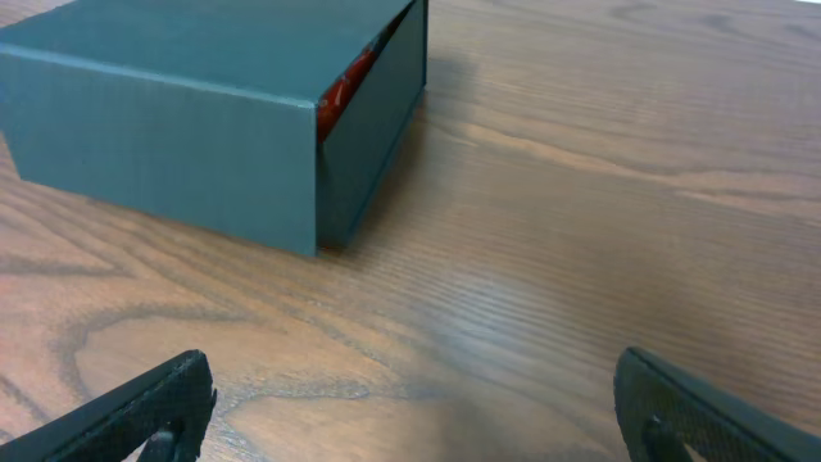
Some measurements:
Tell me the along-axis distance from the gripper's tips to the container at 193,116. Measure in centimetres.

12.4

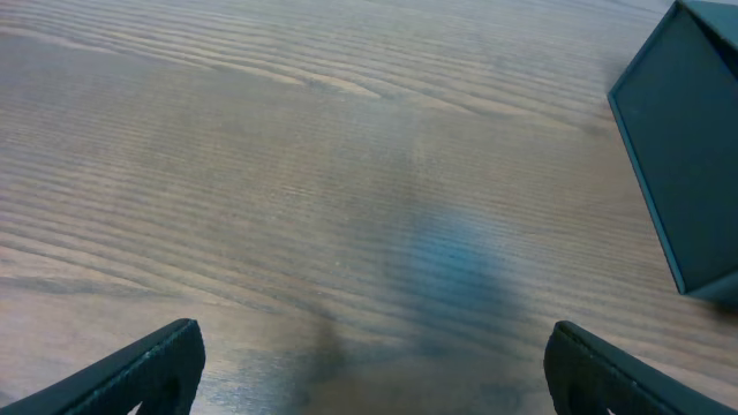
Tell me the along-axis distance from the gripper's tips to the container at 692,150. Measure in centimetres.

14.7

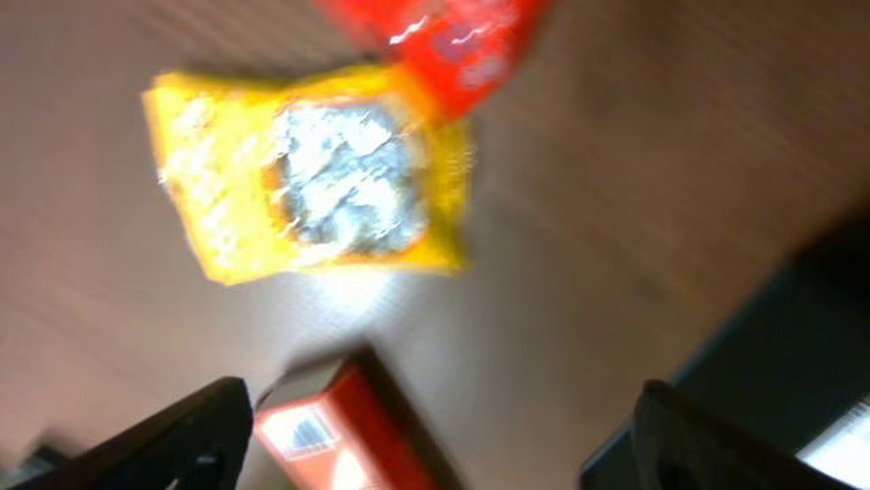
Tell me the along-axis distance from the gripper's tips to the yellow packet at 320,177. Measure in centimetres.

13.8

